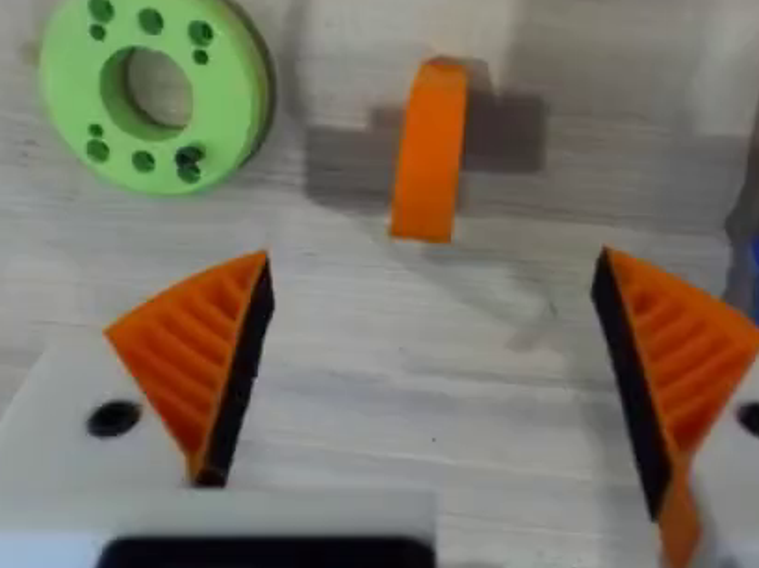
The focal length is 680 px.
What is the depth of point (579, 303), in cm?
31.6
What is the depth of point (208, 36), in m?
0.27
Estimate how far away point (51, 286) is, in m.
0.33
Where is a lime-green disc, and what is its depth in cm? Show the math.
Position in the image: (147, 10)
Edge pixels: (46, 102), (265, 65)
Size in pixels = √((265 − 46)² + (102 − 65)²) = 222 px
Real size ≈ 9.0 cm
Distance from the camera = focal length × real size / size in pixels = 680 × 9.0 / 222 = 27.6 cm
